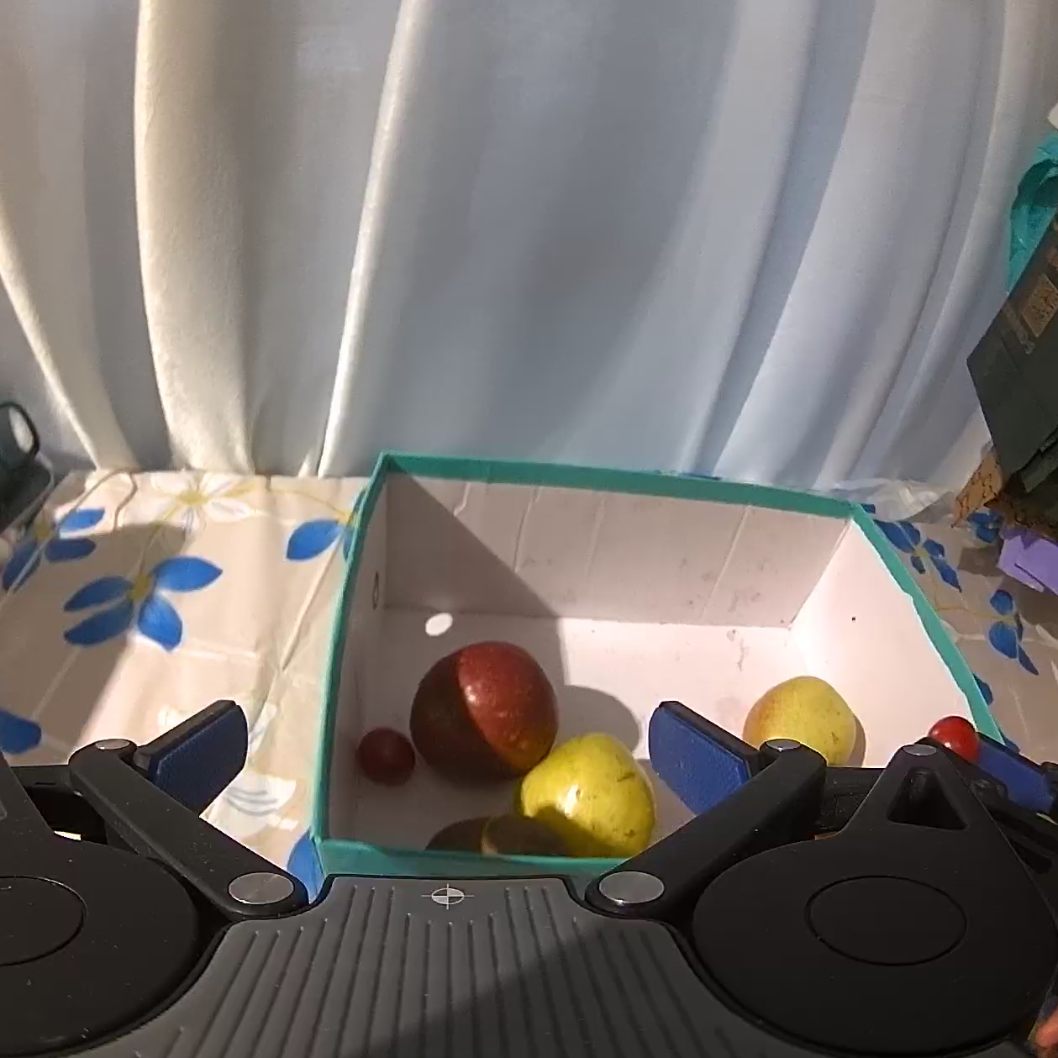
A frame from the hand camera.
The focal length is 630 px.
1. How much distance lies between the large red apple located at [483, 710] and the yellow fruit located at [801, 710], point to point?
15.9cm.
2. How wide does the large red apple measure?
6.3cm.
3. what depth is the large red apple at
25.2cm.
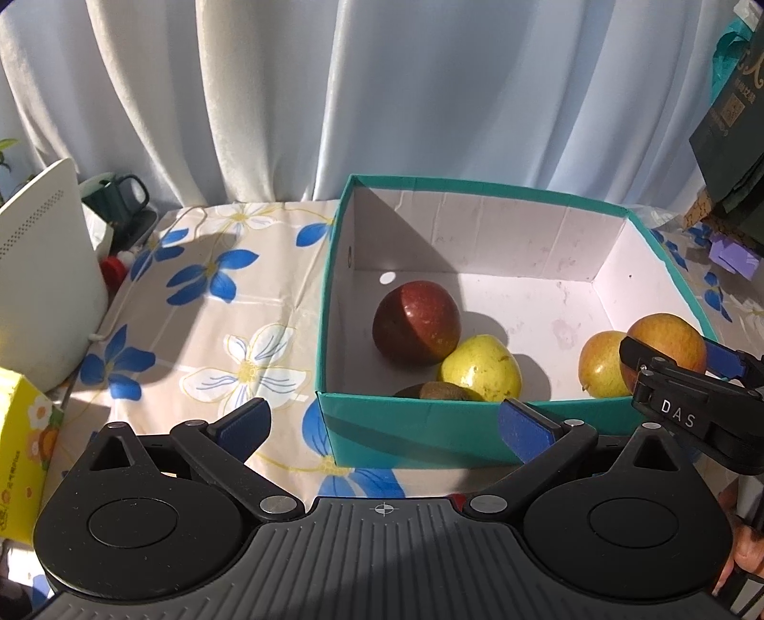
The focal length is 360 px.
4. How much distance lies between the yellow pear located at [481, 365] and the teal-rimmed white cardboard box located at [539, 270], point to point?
18.9cm.
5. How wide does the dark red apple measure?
6.3cm.
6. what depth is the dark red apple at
24.3cm.
